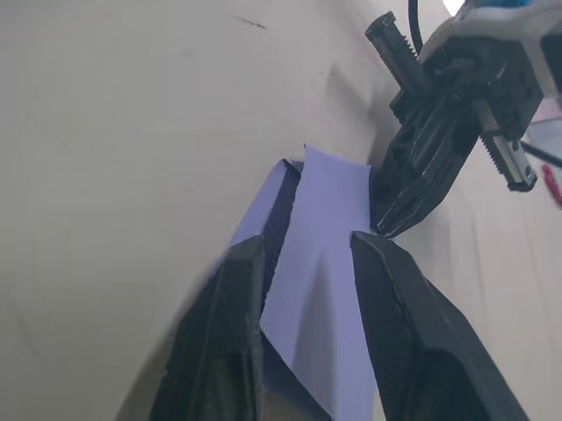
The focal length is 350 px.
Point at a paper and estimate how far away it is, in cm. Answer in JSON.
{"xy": [311, 317], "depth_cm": 10.8}
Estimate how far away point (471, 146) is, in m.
0.170
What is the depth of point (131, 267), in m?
0.085
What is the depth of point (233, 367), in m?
0.062
